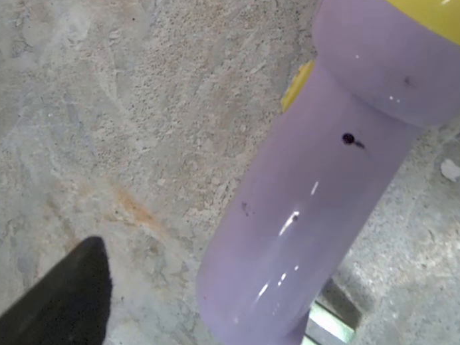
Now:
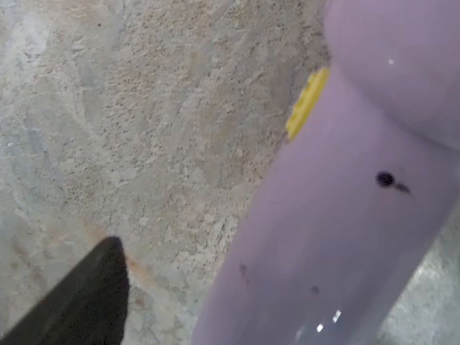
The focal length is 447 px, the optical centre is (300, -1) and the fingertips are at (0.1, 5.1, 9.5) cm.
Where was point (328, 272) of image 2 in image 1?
[306, 206]
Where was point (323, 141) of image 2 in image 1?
[306, 112]
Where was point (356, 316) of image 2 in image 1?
[323, 246]
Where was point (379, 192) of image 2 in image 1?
[344, 147]
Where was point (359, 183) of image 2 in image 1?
[329, 141]
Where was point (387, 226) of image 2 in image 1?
[348, 173]
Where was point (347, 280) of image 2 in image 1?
[319, 214]
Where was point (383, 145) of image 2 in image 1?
[349, 116]
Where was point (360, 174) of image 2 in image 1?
[331, 135]
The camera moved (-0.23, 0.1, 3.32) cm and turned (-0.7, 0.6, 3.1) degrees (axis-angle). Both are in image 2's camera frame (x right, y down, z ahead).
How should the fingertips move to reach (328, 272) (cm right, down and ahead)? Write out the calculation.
Same point in image 1: (306, 206)
Lens distortion: small
Without the rotation = (306, 206) rotated by (0.7, -0.6, -3.1) degrees = (312, 199)
Shift in y = 199 − 272 = -73 px
Pixels from centre = 199 − (-1) = 200 px
Depth = (focal length × move down − pixels from centre × move ahead) / shift = (447 × 0.1 − 200 × 3.32) / (-73) = (44.7 − 664) / (-73) = -619.3 / (-73) = 8.5 cm
Right of the camera ≈ 0.5 cm
Down from the camera ≈ 4.8 cm
Offset = (right, down, depth) − fingertips = (0.5, 4.8, 8.5) − (0.1, 5.1, 9.5) = (0.4, -0.3, -1.0) cm
Would the fingertips close on that exact spot? yes
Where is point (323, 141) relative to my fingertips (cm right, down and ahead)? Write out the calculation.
Same point in image 1: (306, 112)
Lens distortion: small
Without the rotation = (306, 112) rotated by (0.7, -0.6, -3.1) degrees = (307, 106)
Shift in y = 106 − 141 = -35 px
Pixels from centre = 106 − (-1) = 107 px
Depth = (focal length × move down − pixels from centre × move ahead) / shift = (447 × 0.1 − 107 × 3.32) / (-35) = (44.7 − 355.24) / (-35) = -310.54 / (-35) = 8.9 cm
Right of the camera ≈ 0.5 cm
Down from the camera ≈ 2.6 cm
Offset = (right, down, depth) − fingertips = (0.5, 2.6, 8.9) − (0.1, 5.1, 9.5) = (0.4, -2.5, -0.6) cm
Would the fingertips close on that exact spot? no
